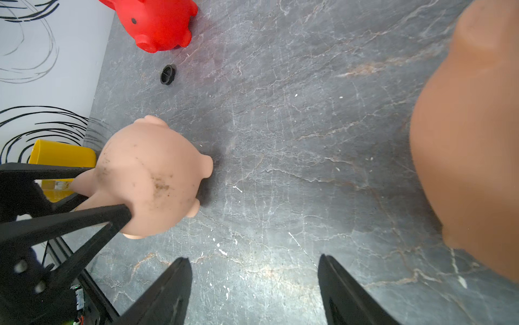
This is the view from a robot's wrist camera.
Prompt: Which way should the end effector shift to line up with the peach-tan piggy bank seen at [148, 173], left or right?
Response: Left

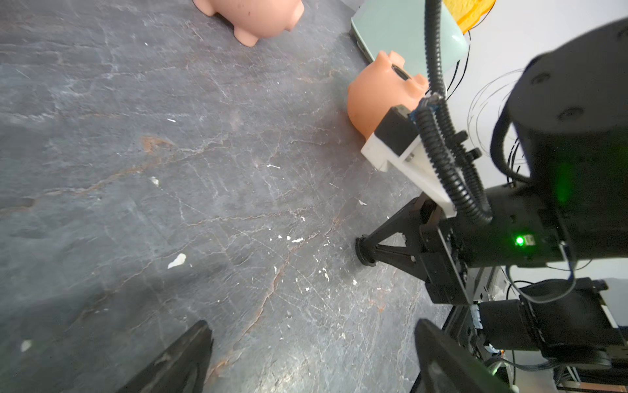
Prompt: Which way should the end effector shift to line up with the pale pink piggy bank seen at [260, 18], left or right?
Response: Left

